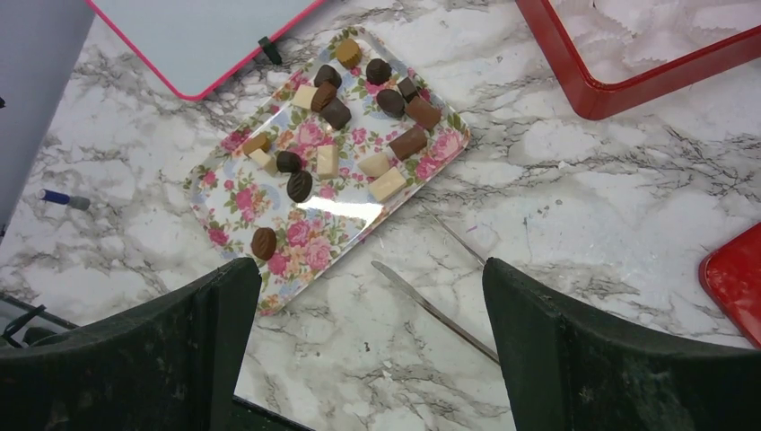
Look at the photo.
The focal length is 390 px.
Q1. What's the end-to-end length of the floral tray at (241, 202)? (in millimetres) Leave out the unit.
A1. 295

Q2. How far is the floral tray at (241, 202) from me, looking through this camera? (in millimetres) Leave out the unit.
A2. 461

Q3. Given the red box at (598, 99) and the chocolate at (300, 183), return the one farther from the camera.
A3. chocolate

